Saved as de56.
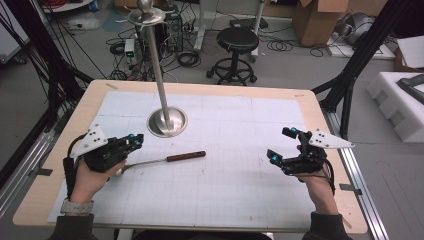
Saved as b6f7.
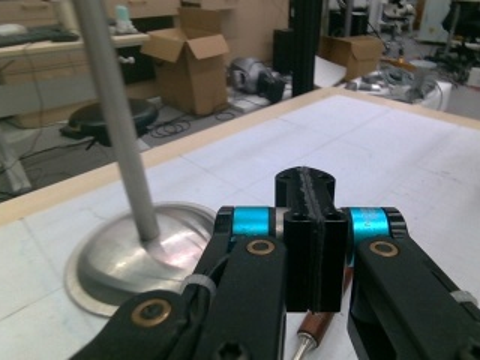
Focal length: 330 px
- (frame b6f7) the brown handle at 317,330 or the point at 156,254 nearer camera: the brown handle at 317,330
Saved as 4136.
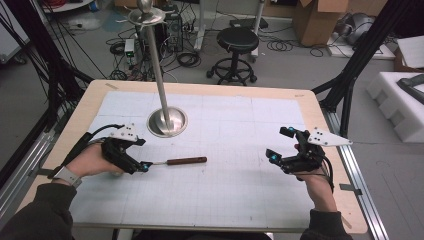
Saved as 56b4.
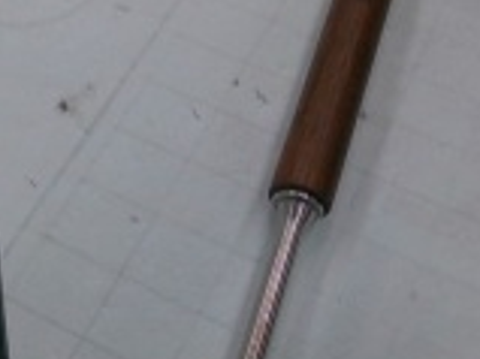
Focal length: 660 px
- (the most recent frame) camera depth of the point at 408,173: 7.6 in
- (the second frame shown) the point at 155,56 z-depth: 92.6 in
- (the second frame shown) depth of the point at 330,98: 27.1 in
